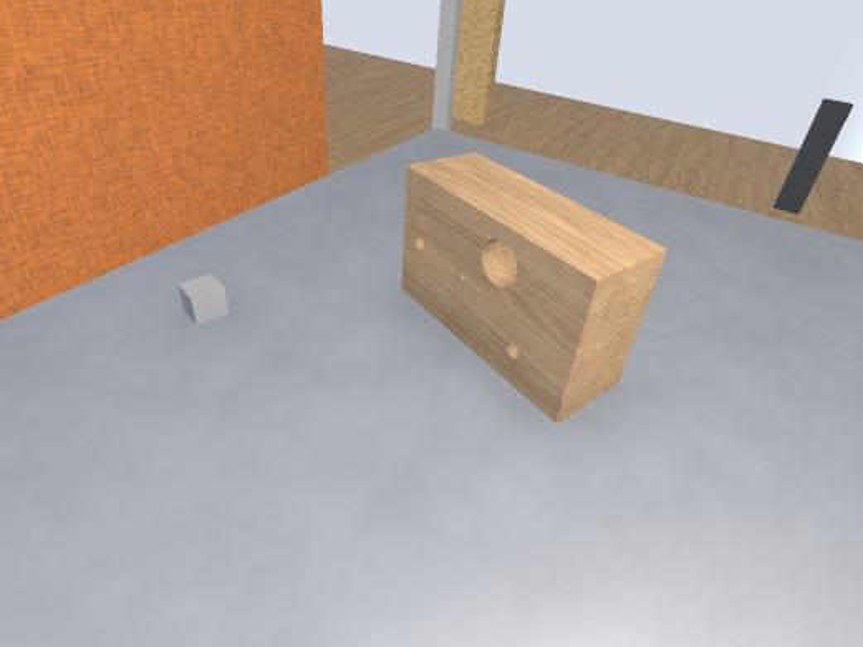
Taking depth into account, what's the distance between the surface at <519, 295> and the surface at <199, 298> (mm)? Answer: 218
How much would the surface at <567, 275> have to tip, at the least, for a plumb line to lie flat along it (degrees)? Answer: 1
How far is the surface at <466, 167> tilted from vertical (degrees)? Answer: 90
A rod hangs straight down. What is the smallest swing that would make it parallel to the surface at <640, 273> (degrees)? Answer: 0
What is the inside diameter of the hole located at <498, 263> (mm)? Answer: 32
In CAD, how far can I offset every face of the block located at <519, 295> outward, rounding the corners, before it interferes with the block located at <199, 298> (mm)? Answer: 130
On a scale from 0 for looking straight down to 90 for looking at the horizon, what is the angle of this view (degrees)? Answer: 52
